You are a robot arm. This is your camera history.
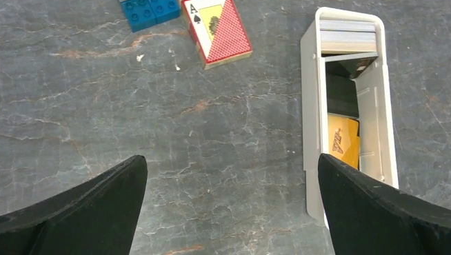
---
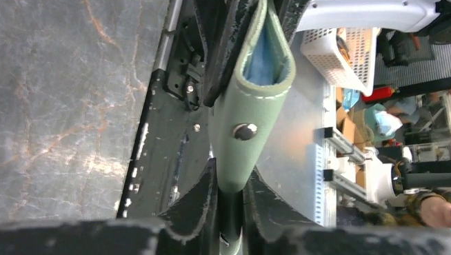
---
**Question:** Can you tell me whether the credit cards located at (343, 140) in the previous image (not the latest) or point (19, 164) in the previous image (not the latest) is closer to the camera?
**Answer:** Point (19, 164) in the previous image (not the latest)

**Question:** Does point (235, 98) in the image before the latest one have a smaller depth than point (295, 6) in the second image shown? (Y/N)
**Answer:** N

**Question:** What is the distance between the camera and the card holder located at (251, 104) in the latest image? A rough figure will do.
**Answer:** About 3in

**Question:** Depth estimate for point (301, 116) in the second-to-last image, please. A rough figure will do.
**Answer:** About 16in

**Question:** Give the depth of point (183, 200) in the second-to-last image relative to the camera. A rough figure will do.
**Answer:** About 14in

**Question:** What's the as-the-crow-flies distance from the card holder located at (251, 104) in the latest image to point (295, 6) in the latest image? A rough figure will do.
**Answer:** About 2in

